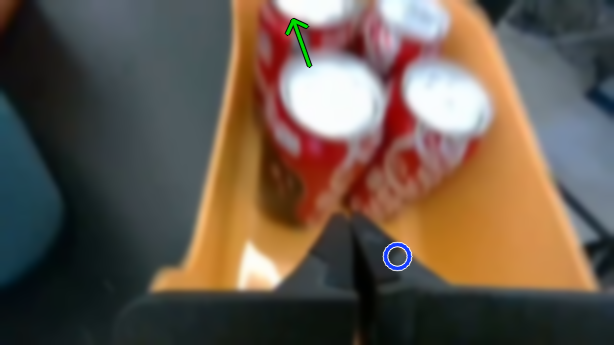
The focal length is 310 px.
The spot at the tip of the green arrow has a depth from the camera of 188 millimeters.
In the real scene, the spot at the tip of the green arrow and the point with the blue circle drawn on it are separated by 164 millimeters, point to point.
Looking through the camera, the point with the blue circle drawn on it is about 72 millimeters away.
